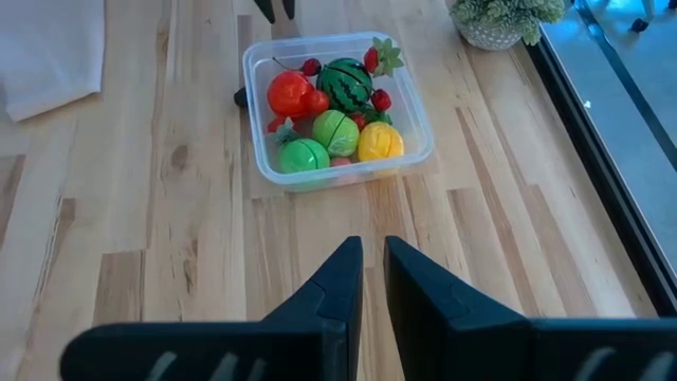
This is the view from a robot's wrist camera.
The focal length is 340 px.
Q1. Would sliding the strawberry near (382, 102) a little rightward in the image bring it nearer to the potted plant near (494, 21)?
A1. yes

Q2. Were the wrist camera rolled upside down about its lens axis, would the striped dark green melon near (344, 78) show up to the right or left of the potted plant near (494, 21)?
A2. right

